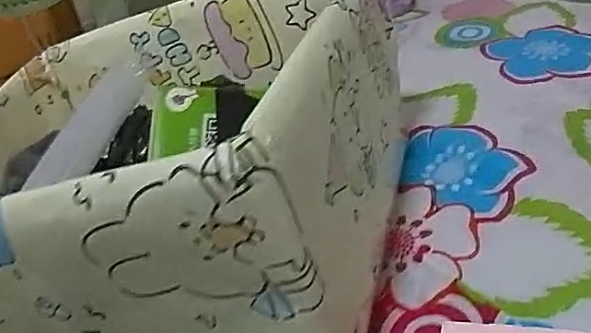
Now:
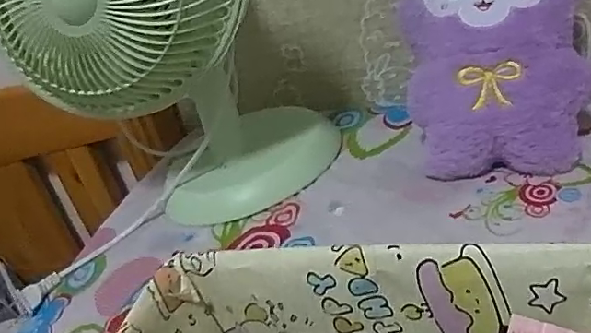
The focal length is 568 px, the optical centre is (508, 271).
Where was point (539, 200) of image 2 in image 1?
hidden
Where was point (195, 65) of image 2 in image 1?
out of view
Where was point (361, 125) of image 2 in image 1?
hidden
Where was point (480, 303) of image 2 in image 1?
[251, 31]
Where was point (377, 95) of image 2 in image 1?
out of view
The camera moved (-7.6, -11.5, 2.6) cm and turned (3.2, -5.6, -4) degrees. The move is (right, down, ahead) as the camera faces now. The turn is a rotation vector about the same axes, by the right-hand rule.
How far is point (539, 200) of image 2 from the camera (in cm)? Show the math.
Same point in image 1: hidden, so can't triangulate
Depth by eye ≈ 39.3 cm
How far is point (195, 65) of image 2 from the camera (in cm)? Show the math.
Same point in image 1: out of view, so can't triangulate
Depth by eye ≈ 32.6 cm
